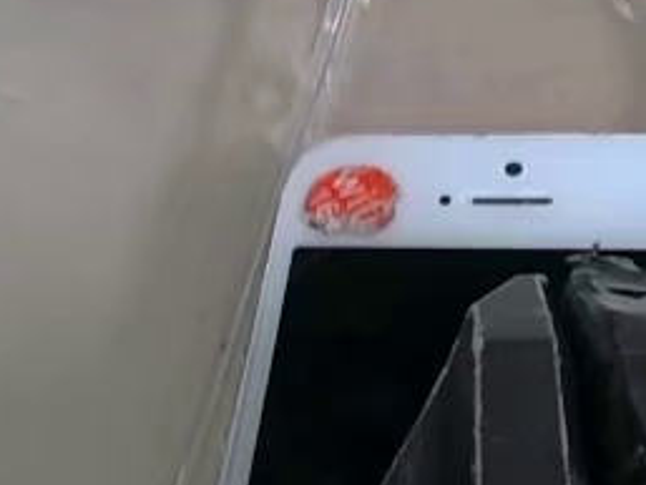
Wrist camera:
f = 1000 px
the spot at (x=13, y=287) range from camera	13.9 cm
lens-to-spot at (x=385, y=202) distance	12.1 cm
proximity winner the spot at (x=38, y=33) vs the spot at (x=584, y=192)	the spot at (x=584, y=192)
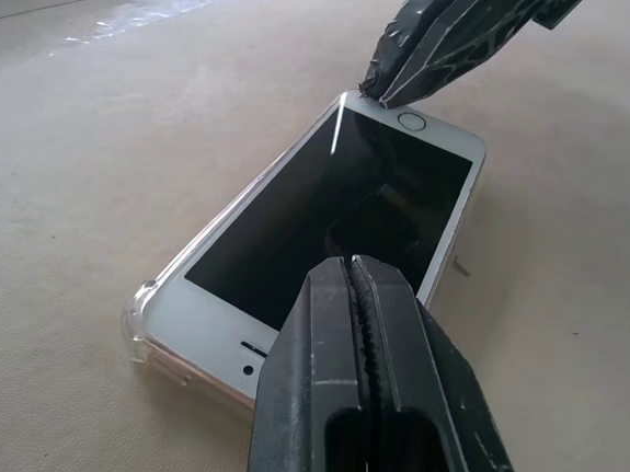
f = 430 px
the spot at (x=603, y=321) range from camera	13.2 cm
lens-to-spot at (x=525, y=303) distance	13.1 cm
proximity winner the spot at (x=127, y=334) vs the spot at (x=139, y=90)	the spot at (x=127, y=334)
